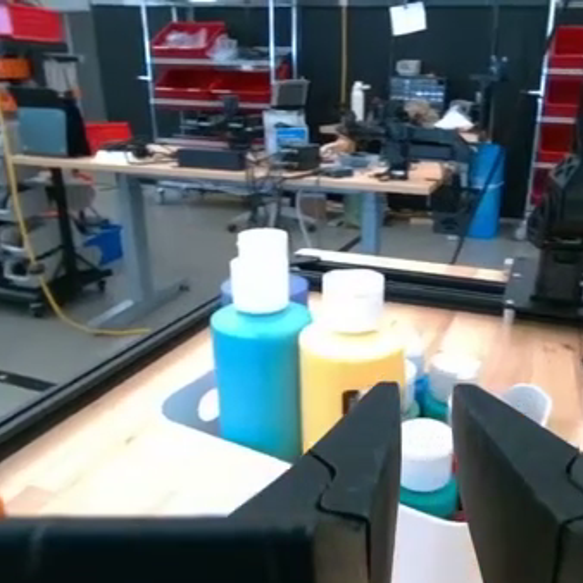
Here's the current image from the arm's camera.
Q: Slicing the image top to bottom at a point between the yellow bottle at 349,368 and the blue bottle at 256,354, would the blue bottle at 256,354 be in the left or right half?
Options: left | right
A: left
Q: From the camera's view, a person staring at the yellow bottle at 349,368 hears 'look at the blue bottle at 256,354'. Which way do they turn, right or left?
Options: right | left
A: left
